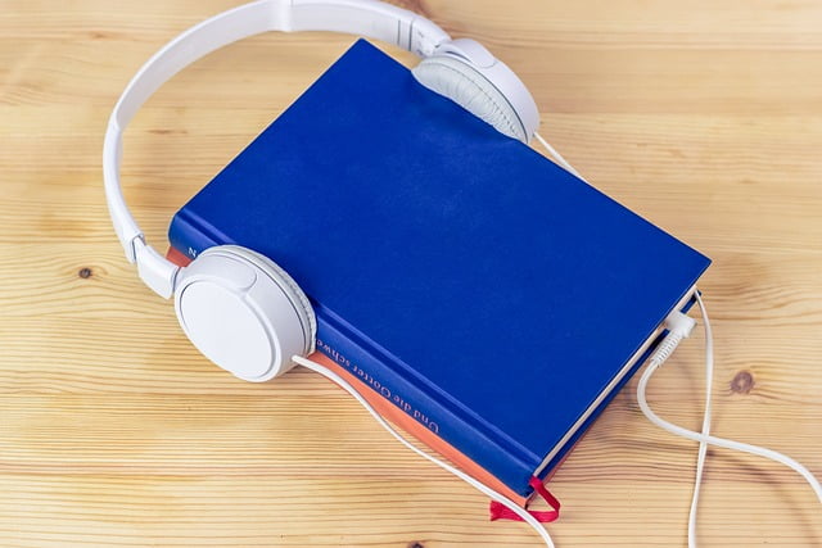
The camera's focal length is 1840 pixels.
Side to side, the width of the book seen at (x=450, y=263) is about 13.2 centimetres.
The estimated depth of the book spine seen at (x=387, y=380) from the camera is 83.2 centimetres.
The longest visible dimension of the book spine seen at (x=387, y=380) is 20.1 centimetres.
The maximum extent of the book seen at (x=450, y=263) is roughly 20.4 centimetres.
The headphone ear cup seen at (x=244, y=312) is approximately 6.6 centimetres in width.
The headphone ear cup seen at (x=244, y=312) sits 82.3 centimetres from the camera.
